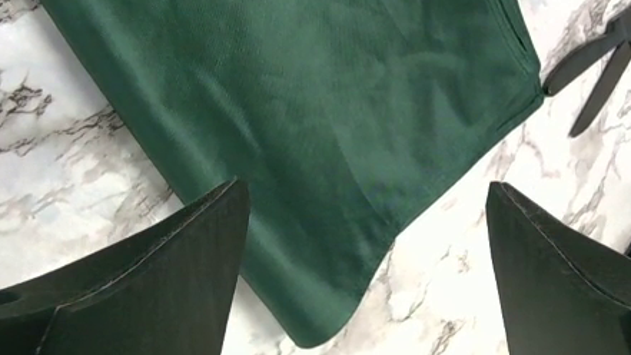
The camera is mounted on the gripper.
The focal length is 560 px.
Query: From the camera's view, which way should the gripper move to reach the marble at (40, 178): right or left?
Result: left
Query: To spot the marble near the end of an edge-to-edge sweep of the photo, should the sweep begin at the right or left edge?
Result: right
